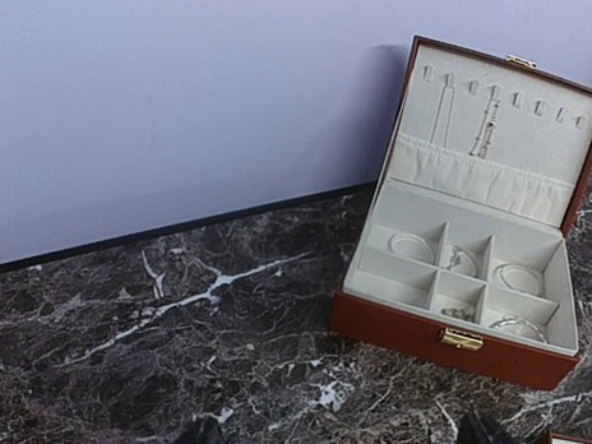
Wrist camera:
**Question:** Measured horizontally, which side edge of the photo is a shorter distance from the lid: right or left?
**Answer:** right

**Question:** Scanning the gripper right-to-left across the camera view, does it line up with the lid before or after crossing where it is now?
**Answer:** before

